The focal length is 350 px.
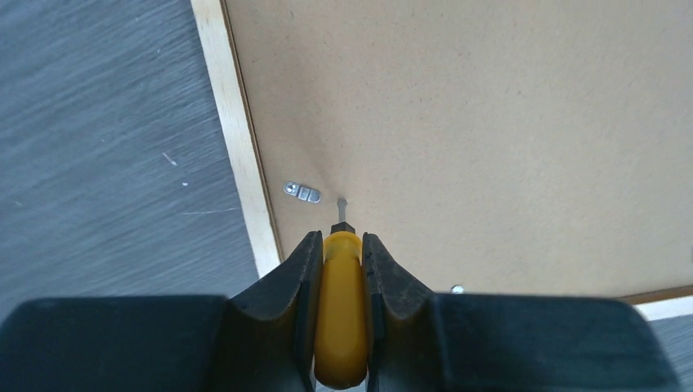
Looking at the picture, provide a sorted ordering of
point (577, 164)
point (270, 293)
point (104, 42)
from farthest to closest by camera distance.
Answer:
point (577, 164)
point (104, 42)
point (270, 293)

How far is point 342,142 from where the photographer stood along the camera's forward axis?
0.212m

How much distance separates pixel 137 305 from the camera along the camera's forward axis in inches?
1.33

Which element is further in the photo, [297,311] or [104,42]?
[104,42]

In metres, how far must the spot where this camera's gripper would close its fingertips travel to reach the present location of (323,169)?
0.077

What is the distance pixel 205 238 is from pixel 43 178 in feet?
0.342

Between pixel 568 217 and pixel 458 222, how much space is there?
0.074m

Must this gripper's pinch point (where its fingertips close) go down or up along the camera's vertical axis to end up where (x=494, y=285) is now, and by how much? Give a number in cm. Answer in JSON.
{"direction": "down", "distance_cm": 4.2}

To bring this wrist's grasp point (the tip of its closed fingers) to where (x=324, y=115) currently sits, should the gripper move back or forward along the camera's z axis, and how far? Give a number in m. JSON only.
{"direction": "forward", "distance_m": 0.058}

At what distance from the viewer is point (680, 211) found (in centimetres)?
23.3

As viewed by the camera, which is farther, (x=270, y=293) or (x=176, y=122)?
(x=176, y=122)

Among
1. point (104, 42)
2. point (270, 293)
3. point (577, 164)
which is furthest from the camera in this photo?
point (577, 164)

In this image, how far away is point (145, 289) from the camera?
0.238 metres

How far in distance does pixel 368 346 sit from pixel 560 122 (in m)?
0.195

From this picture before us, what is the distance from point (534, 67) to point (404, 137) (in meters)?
0.086

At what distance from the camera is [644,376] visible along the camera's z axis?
30 mm

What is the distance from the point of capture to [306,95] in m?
0.205

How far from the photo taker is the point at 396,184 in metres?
0.220

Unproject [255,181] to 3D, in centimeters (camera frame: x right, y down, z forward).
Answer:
(-5.3, -1.0, 20.6)

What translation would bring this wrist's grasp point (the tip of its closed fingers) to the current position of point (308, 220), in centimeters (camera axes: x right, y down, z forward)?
(-2.2, -0.4, 7.5)

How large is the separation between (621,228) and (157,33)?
0.316 m

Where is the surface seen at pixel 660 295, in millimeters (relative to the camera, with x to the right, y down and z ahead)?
(220, 68, 245)

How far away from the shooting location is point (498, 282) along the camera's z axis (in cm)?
24.0

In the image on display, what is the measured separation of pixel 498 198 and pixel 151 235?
225mm

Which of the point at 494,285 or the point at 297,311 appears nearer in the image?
the point at 297,311

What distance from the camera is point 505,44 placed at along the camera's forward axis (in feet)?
0.660

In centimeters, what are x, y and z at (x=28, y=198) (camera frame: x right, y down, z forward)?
(-20.0, 0.0, 22.0)
